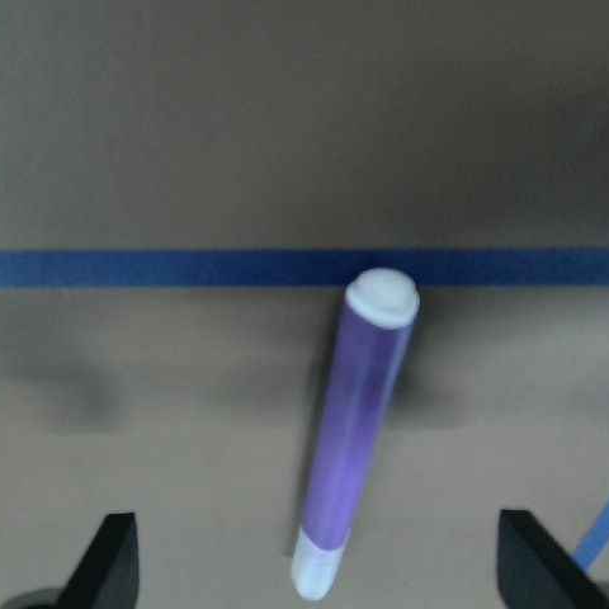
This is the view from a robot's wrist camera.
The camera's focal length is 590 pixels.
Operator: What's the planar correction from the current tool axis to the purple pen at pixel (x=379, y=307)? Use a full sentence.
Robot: To center the purple pen at pixel (x=379, y=307) on the tool axis, the gripper moves 1 cm to the right and 6 cm up.
